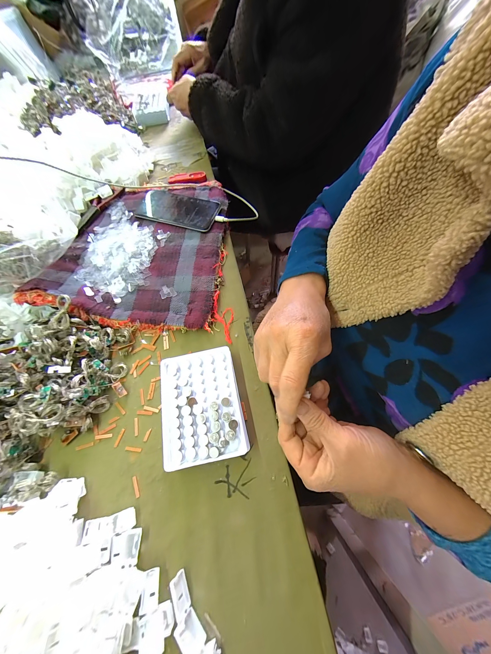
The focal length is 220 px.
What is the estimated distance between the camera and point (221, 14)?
53.5 cm

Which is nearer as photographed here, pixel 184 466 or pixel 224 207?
pixel 184 466

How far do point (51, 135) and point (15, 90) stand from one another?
18.61 inches

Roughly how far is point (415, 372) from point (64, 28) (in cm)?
175.1

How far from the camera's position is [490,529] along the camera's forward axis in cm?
17.5

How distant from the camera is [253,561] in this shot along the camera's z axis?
8.50 inches

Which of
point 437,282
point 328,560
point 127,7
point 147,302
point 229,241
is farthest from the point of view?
point 127,7

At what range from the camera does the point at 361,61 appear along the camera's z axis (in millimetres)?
417

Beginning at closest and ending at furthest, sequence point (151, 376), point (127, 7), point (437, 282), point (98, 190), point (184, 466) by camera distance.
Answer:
point (437, 282) < point (184, 466) < point (151, 376) < point (98, 190) < point (127, 7)

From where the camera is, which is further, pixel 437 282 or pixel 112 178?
pixel 112 178

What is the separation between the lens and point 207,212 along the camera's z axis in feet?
1.341

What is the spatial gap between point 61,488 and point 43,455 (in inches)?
2.42

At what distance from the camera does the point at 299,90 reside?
1.370 ft

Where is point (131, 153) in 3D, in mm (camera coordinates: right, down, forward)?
(-272, -415, 519)

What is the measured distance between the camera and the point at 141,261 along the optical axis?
379mm

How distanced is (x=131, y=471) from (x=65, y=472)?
84mm

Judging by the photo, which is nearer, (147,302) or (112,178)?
(147,302)

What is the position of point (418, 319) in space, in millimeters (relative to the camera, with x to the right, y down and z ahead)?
(161, -7, 202)

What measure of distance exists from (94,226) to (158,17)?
1216 mm

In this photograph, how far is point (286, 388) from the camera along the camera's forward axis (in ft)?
0.582

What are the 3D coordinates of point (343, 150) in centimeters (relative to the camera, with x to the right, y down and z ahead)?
(25.5, -45.7, 56.2)

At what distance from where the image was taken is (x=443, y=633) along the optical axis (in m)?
0.618

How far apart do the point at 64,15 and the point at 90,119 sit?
91.7cm
